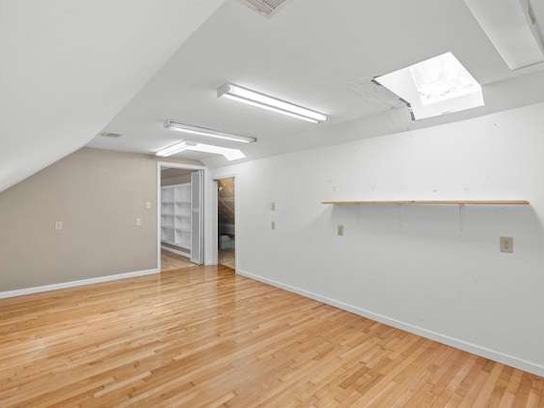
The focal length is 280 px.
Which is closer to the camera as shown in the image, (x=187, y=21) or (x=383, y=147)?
(x=187, y=21)

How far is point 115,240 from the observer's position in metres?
4.90

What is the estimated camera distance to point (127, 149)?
485 centimetres

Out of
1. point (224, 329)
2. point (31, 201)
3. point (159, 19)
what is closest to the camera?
point (159, 19)

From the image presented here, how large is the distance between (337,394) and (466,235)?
1.81m

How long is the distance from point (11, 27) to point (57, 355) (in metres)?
2.89

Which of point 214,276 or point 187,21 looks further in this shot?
point 214,276

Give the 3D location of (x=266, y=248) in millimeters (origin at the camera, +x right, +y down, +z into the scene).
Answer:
(-100, 783, 4800)

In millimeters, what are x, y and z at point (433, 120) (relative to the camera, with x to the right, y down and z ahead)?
(1594, -820, 2723)

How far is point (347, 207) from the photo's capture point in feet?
11.7

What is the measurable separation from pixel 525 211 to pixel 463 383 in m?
1.45

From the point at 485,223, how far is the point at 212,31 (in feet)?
8.77

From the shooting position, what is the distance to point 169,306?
3655 mm

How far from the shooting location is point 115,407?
182 centimetres

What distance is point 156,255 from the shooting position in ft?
17.6

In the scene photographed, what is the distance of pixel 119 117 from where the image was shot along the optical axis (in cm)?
300

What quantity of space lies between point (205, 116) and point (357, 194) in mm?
2032

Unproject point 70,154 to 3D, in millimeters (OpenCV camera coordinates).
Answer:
(-3297, -813, 4483)

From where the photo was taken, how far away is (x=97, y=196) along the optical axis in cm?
476

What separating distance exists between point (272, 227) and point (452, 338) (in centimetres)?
281

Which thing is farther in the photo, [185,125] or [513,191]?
[185,125]

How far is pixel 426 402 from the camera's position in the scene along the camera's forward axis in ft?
6.23

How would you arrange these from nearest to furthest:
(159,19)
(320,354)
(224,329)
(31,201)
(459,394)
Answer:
(159,19), (459,394), (320,354), (224,329), (31,201)
